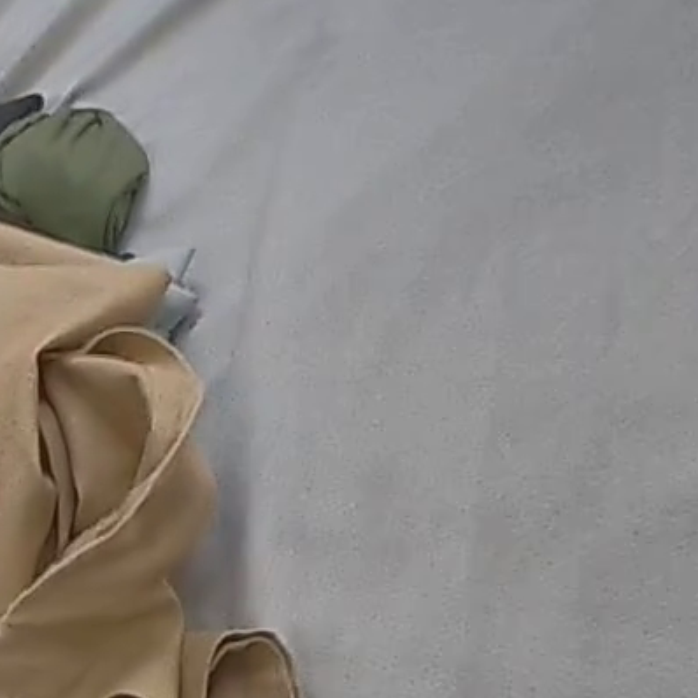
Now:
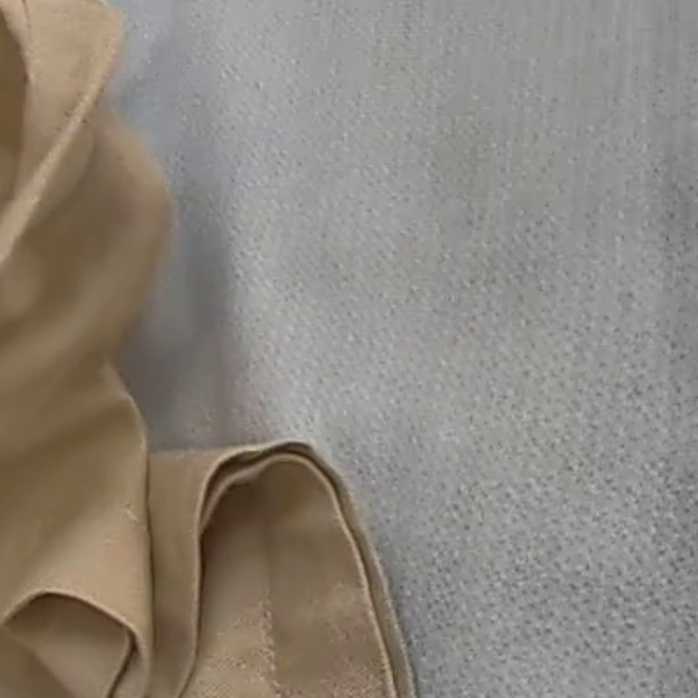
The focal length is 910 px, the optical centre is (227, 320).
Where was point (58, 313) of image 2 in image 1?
[147, 546]
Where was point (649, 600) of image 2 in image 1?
out of view
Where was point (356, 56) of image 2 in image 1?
[334, 412]
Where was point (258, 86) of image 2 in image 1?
[276, 419]
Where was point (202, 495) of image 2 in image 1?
[211, 655]
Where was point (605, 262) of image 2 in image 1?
[443, 551]
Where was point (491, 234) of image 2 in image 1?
[389, 529]
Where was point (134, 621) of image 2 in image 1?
out of view
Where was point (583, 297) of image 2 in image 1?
[428, 569]
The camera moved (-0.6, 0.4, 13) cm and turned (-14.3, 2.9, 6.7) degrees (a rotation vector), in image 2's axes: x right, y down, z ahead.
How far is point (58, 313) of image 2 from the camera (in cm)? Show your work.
Match in image 1: (147, 546)
Lens distortion: small
Corrected for the turn = (147, 546) rotated by (14.3, -2.9, -6.7) degrees = (117, 326)
Disparity in x = 117 - 58 = 59 px
Pixels from centre = 117 - 227 = -110 px
Depth = (focal length * move right - pixels from centre * move ahead) / disparity = (910 * (-0.6) - (-110) * 13) / 59 = (-546 - (-1430)) / 59 = 884 / 59 = 15.0 cm
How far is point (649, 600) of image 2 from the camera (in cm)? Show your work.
Match in image 1: out of view, so can't triangulate
Depth by eye: about 11.6 cm
